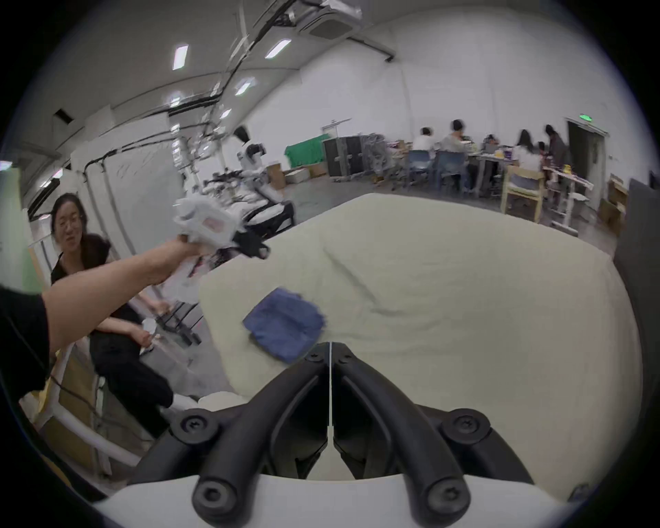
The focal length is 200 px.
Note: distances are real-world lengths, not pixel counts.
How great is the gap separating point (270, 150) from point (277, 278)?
9.69m

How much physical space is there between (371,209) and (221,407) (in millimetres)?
1245

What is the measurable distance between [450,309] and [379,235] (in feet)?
1.68

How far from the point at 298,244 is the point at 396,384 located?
78.5 centimetres

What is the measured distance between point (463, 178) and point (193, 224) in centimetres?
327.4

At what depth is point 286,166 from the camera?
8.24m

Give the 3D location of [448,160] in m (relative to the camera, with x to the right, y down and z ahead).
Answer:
(1.758, -1.535, 2.286)

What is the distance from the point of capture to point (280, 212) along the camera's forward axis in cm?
245.1

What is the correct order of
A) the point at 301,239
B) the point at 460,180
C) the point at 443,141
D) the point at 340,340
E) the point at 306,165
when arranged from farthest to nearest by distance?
1. the point at 306,165
2. the point at 460,180
3. the point at 443,141
4. the point at 301,239
5. the point at 340,340

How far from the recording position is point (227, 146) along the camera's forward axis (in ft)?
23.41

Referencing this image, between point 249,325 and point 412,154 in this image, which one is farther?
point 412,154

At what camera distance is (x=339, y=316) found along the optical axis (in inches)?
20.64

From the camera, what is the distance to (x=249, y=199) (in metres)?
3.14

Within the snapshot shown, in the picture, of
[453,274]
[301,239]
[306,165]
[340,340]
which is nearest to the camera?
[340,340]

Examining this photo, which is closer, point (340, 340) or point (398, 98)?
point (340, 340)

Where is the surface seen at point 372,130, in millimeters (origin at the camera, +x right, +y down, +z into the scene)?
(1465, -4659, 5664)

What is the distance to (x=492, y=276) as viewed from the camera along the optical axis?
1.634 ft

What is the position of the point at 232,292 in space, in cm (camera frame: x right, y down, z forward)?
(-39.0, 11.3, 72.0)

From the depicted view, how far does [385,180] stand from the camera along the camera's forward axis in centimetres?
396.9

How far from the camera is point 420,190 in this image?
131.67 inches

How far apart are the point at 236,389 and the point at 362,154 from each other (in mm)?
6173

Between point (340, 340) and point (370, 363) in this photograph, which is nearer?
point (370, 363)

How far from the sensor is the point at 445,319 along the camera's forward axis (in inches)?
16.94
